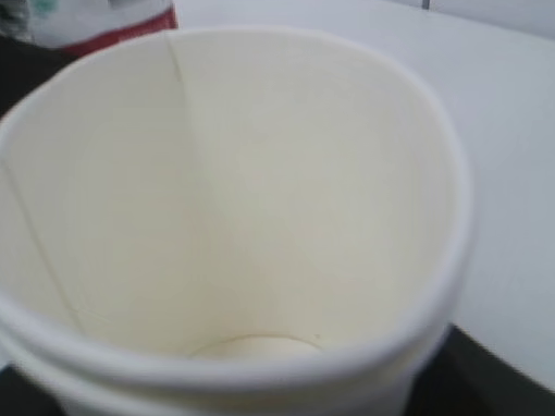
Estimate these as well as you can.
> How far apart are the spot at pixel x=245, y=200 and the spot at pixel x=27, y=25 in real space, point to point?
I'd say 0.089 m.
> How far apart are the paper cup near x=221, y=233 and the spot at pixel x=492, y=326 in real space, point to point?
I'd say 0.105 m.
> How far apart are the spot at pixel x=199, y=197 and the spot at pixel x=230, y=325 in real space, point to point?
I'd say 0.045 m.
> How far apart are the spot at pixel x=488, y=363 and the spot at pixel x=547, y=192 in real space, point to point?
I'd say 0.183 m.
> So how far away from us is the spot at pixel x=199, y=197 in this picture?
The camera is 0.130 m from the spot at pixel x=199, y=197.
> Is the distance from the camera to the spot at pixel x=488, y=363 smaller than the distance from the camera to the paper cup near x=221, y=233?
yes
